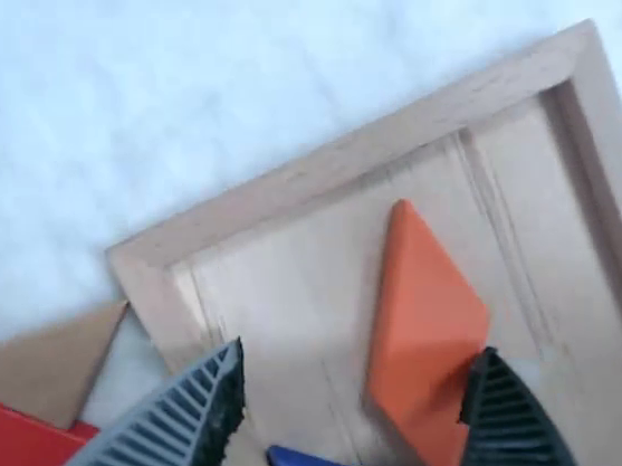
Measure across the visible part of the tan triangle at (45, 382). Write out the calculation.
Actual span ≈ 2.5 cm
Endpoints: (27, 333), (63, 428)
Span in the image = √((63 - 27)² + (428 - 333)²) = 102 px
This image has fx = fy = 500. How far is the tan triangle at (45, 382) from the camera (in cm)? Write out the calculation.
Depth = focal length · actual span / span in the image = 500 · 2.5 / 102 = 12.3 cm
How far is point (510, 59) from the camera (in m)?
0.118
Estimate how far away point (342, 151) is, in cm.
11.9
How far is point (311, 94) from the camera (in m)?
0.119
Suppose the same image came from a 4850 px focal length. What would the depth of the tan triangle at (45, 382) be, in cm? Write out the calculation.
Depth = focal length · actual span / span in the image = 4850 · 2.5 / 102 = 118.9 cm
